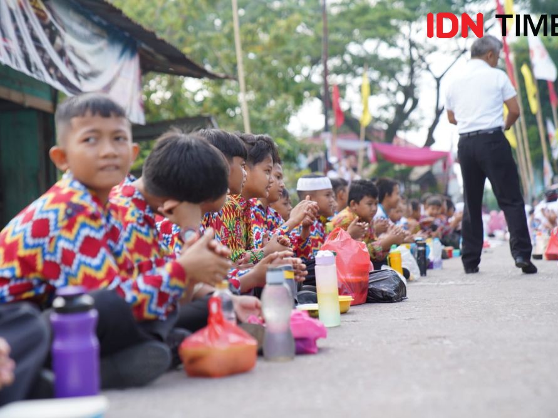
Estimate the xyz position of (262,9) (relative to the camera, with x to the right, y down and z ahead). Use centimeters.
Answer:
(-64, -792, 2880)

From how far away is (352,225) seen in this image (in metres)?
6.22

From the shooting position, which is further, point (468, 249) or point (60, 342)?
point (468, 249)

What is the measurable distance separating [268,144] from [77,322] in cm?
339

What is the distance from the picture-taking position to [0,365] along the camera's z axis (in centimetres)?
201

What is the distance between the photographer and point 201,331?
2955mm

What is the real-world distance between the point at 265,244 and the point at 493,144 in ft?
11.4

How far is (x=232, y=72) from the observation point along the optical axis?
65.6ft

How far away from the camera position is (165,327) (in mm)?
2881

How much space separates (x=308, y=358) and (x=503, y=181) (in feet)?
15.6

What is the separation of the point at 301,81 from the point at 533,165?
16.8 m

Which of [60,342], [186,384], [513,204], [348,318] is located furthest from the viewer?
[513,204]

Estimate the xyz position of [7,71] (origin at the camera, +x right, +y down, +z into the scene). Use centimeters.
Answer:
(-308, -156, 828)

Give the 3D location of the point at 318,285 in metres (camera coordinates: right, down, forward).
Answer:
(0.24, 0.46, 4.37)

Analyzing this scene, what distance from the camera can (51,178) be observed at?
9.34m

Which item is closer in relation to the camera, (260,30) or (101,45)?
(101,45)

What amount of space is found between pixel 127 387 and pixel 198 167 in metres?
1.03

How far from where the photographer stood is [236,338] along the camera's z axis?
2.91 meters

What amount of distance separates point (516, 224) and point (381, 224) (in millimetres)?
1349

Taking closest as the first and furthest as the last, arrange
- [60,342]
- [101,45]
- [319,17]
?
[60,342] → [101,45] → [319,17]

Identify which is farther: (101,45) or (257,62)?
(257,62)

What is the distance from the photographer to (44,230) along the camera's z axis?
8.64 ft

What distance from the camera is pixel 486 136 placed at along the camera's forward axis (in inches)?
293
